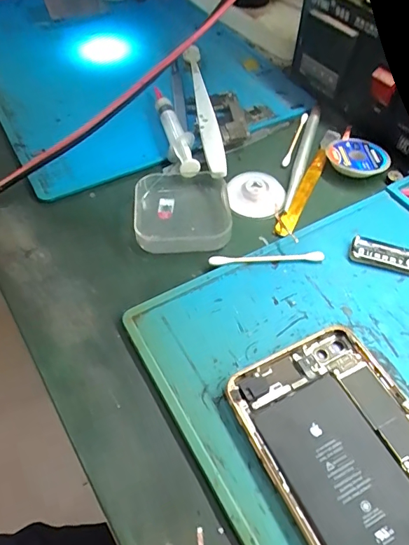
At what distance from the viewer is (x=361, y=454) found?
0.196 metres

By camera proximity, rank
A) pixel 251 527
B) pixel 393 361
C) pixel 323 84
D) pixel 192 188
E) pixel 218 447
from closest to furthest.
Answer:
1. pixel 251 527
2. pixel 218 447
3. pixel 393 361
4. pixel 192 188
5. pixel 323 84

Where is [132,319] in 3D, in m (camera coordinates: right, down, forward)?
(-0.041, 0.026, 0.243)

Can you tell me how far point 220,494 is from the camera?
0.188 metres

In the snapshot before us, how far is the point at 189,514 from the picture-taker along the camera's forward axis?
187 millimetres

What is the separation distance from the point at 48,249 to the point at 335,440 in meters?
0.198

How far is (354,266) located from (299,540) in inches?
6.05

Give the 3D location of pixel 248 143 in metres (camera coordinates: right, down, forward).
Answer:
(0.035, -0.100, 0.337)

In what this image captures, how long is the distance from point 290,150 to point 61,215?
0.178 meters

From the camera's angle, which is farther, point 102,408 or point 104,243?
point 104,243

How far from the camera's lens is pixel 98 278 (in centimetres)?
26.1

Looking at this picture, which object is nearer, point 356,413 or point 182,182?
point 356,413

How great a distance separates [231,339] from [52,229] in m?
0.140

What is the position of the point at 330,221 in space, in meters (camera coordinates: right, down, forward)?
(0.085, -0.034, 0.289)

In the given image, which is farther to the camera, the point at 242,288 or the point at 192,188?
the point at 192,188

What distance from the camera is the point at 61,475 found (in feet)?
2.899

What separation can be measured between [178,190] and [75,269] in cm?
9.3

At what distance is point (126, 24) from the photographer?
0.453 meters

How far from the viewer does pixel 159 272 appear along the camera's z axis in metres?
0.263

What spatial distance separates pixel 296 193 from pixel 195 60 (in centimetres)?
17.2

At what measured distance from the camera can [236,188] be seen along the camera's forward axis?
30.2 cm

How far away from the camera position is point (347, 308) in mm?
249

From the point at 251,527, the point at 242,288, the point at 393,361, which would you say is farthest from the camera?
the point at 242,288
